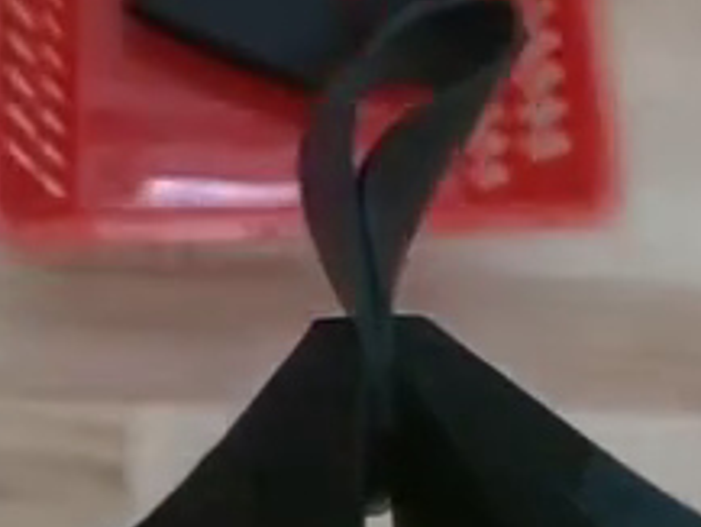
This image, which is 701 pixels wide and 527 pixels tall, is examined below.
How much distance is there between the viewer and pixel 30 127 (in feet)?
0.629

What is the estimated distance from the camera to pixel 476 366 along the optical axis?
0.093 m

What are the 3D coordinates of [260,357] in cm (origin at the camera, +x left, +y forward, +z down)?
(2.0, 22.9, 2.0)

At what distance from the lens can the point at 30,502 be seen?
0.216 meters

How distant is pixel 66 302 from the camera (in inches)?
8.80

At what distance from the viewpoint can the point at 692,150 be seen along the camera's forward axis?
10.16 inches

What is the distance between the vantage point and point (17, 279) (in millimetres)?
222

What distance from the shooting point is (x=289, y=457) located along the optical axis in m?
0.074

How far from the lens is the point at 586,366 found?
24.4cm

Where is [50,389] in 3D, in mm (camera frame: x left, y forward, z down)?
(64, 220, 26)

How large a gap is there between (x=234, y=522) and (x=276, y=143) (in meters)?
0.176

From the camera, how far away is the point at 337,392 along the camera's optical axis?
3.42 inches

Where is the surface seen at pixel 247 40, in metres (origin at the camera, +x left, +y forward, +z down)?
(0.022, 0.218, -0.047)
